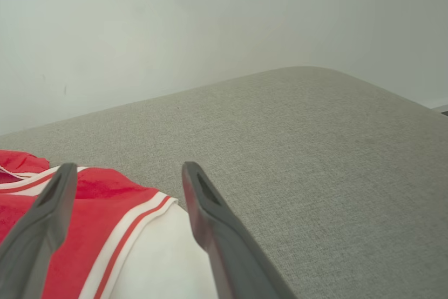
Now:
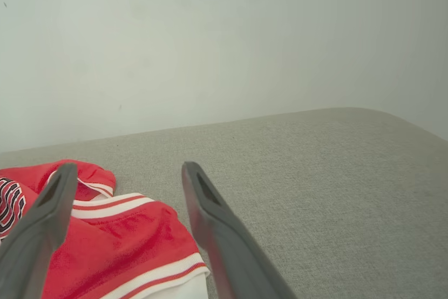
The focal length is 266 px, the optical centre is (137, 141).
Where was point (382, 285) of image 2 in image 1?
[328, 242]
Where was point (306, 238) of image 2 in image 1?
[249, 202]
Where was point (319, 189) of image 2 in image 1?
[262, 149]
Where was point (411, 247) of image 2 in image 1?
[355, 198]
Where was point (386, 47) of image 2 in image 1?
[324, 4]
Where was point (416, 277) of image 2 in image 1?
[363, 229]
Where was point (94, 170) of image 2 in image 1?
[24, 158]
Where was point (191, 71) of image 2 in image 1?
[135, 44]
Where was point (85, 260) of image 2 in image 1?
hidden
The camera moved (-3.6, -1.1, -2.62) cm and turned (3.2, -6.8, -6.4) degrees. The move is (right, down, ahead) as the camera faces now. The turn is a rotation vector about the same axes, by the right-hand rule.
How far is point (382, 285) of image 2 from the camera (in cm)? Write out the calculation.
Match in image 1: (328, 242)
Lens distortion: too large to triangulate
Depth ~ 17.0 cm
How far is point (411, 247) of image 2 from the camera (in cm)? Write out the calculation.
Match in image 1: (355, 198)
Lens distortion: too large to triangulate
Depth ~ 18.9 cm
